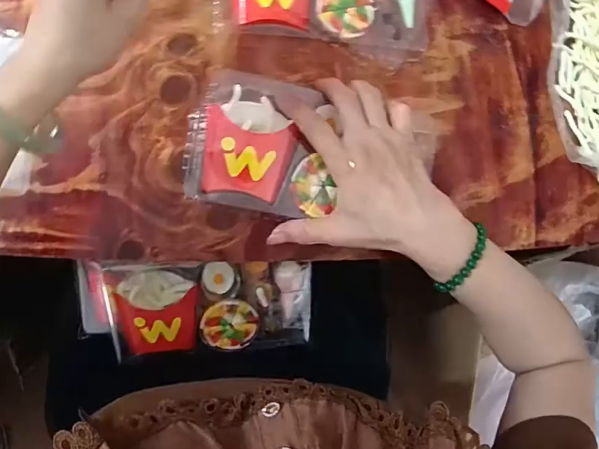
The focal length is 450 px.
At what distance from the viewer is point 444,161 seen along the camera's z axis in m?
0.425

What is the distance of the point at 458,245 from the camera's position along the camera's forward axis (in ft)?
1.087

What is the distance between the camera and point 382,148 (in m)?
0.341

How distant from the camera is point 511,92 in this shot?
42.4cm

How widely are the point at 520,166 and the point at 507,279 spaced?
16.3 centimetres

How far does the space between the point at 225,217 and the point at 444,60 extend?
26.5 centimetres

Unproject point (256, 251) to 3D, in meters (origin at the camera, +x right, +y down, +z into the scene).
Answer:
(-0.038, 0.024, 0.398)

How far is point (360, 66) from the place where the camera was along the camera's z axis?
1.231ft

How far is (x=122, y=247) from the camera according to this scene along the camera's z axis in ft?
1.221

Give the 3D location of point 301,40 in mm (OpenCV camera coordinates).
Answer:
(6, -166, 383)

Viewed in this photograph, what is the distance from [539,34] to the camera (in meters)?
0.425

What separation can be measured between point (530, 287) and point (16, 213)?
1.498 feet

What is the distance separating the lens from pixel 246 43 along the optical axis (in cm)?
37.4

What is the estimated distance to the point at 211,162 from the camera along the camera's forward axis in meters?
0.356

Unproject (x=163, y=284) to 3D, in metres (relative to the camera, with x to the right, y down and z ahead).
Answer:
(-0.129, 0.059, 0.416)
